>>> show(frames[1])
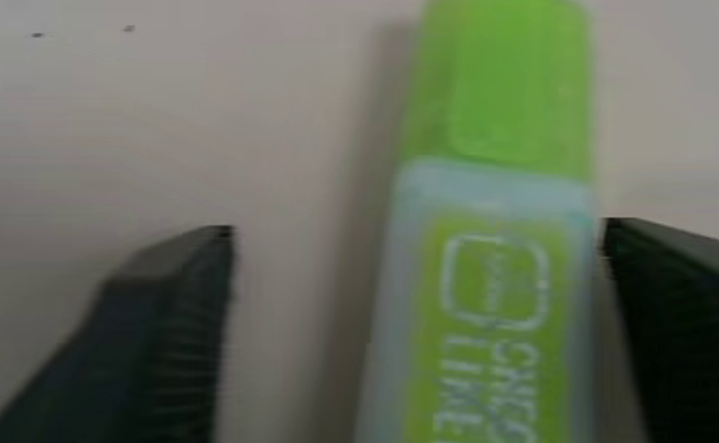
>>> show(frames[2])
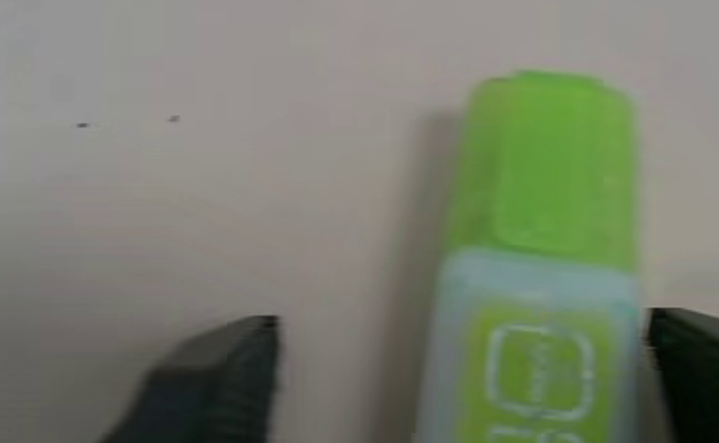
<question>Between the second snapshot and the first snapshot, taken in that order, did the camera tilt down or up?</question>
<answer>down</answer>
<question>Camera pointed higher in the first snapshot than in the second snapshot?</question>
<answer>no</answer>
